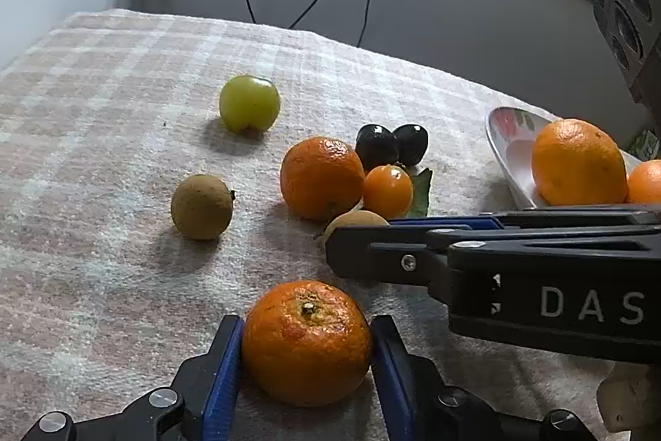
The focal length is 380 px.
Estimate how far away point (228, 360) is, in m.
0.095
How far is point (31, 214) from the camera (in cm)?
13.1
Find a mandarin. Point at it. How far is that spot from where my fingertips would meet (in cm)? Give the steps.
Where the fingertips would meet: at (307, 327), depth ≈ 13.1 cm
Mandarin: at (308, 343), depth ≈ 9.5 cm
Forward = object depth − fingertip depth = 9.5 − 13.1 = -3.6 cm
Right of the fingertips ≈ 0.0 cm
Down from the fingertips ≈ -0.5 cm
Total distance = √(forward² + right² + down²) = √((-3.6)² + 0.0² + (-0.5)²) = 3.6 cm
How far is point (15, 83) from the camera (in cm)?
19.0
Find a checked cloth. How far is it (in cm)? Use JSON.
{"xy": [6, 250], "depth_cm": 11.6}
